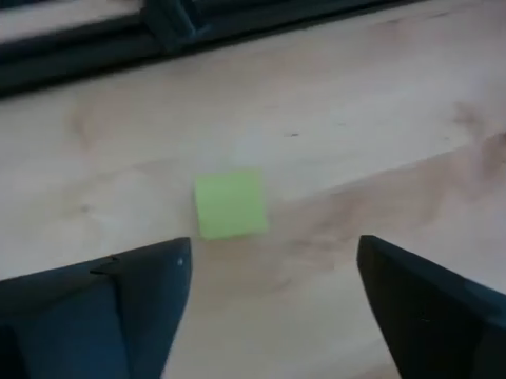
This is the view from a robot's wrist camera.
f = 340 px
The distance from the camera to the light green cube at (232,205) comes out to 156 mm.
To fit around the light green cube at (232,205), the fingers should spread 32 mm.
